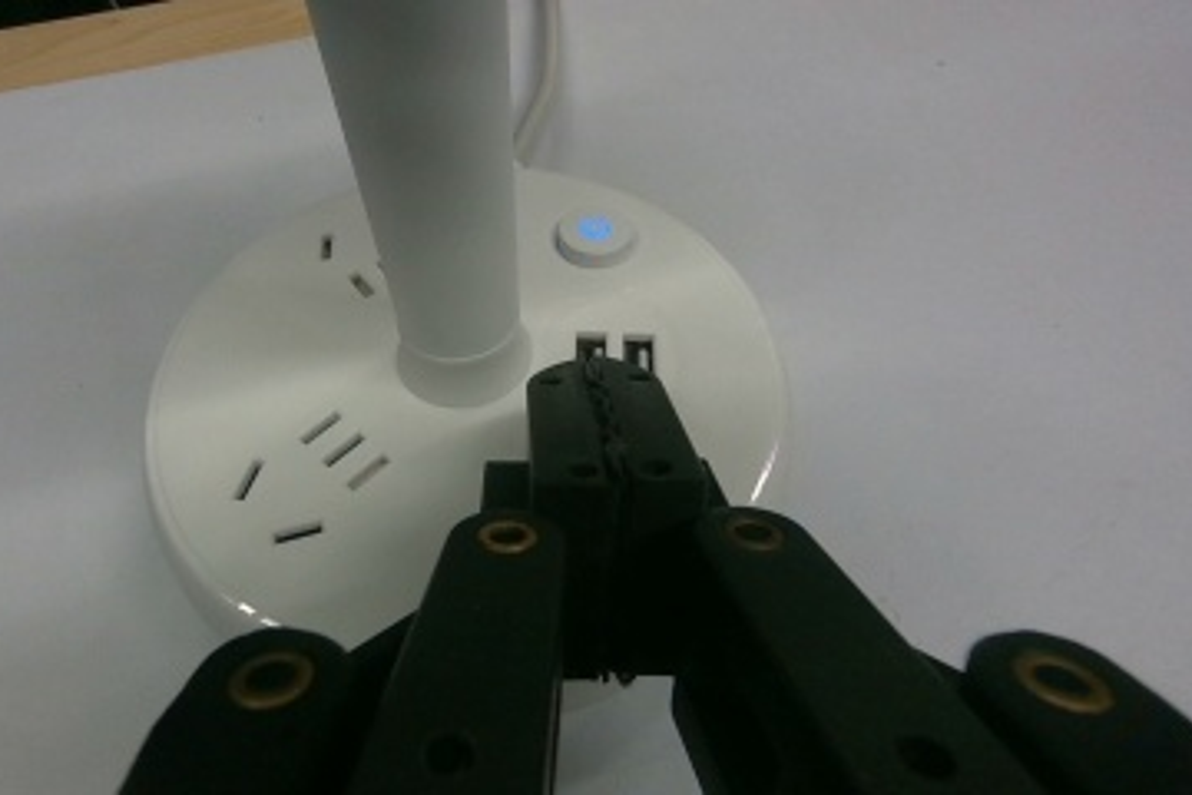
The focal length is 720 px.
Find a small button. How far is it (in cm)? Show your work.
Location: (594, 236)
Opposite edges: (557, 240), (634, 240)
Apparent size = 634 − 557 = 77 px
True size ≈ 1.5 cm
Distance = focal length × true size / apparent size = 720 × 1.5 / 77 = 14.0 cm
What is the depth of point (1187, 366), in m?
0.163
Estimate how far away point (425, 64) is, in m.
0.078
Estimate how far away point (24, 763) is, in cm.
12.0
